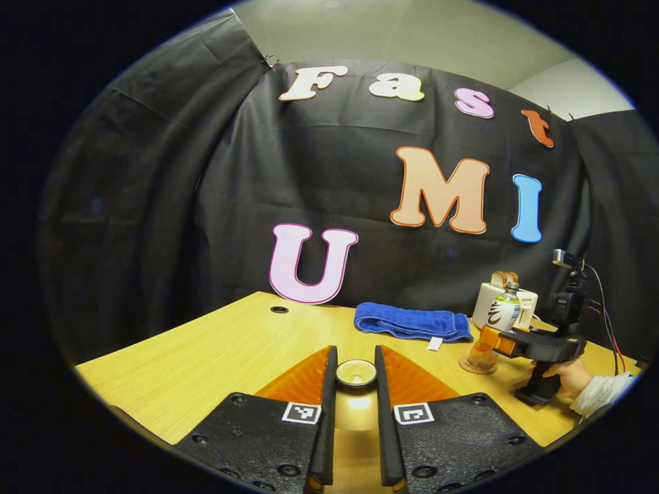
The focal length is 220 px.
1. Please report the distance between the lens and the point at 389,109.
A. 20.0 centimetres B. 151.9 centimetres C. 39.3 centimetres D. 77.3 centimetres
D
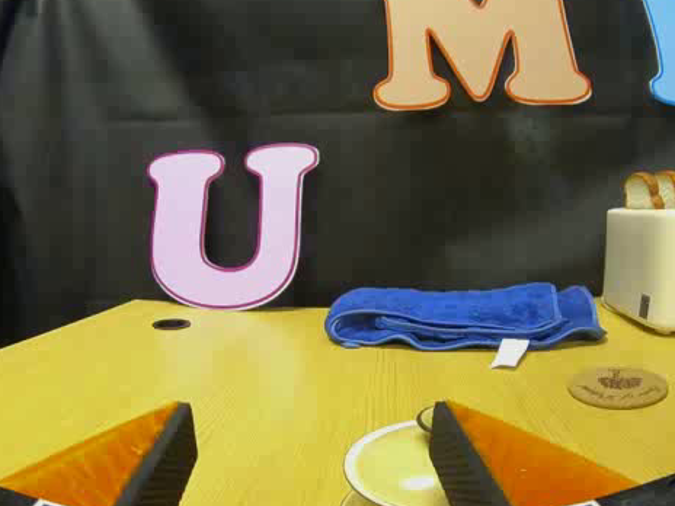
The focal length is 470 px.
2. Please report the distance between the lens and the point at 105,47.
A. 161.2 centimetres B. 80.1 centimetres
B
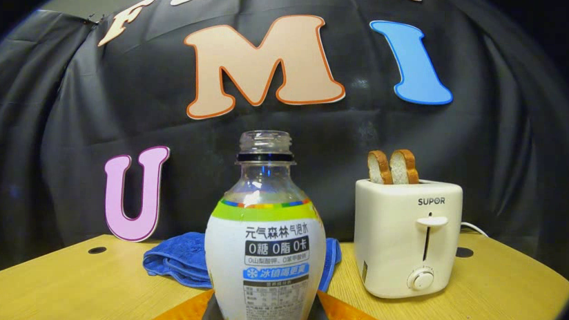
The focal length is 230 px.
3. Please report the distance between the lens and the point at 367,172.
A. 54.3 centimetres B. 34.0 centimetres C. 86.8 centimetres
A
